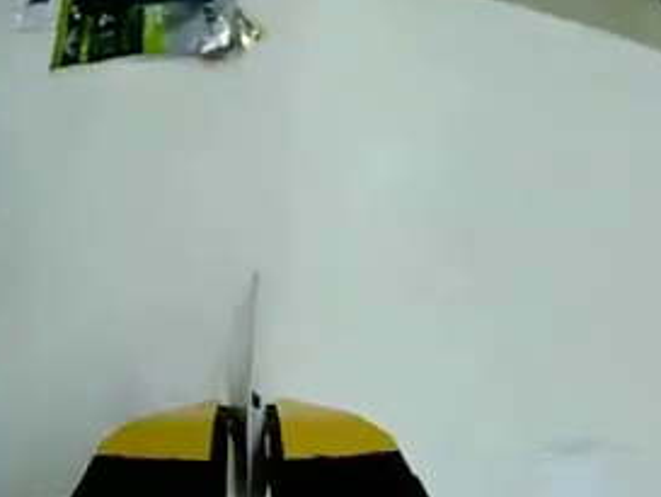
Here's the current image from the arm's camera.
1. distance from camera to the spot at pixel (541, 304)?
13.3 in
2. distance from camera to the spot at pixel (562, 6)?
71.2 in
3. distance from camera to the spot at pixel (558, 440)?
11.7 in
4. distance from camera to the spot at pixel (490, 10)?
18.7 in
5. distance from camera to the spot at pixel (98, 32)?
14.2 in
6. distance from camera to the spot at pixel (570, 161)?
15.8 in
